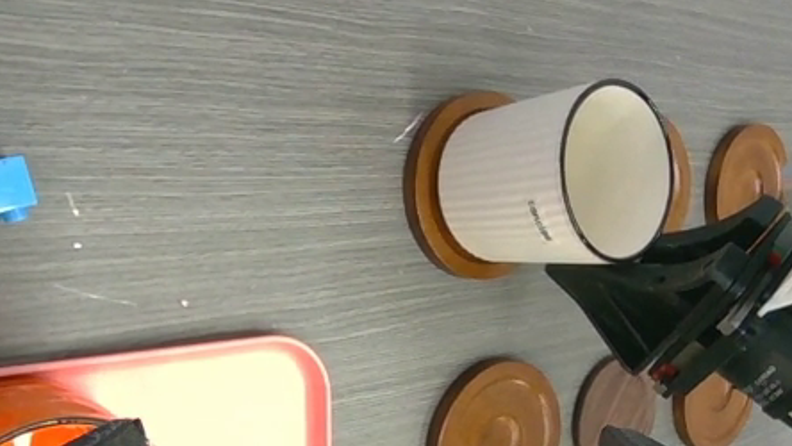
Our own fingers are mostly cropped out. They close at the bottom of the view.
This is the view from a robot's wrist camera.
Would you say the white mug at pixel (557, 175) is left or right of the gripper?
right

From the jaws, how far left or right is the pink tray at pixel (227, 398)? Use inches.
left by 2.9 inches

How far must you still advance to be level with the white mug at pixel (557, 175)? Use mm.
200 millimeters

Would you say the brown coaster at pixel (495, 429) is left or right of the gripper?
right

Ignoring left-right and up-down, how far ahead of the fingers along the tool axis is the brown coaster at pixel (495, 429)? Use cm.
19.2 centimeters

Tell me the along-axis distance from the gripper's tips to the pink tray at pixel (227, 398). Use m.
0.143 meters

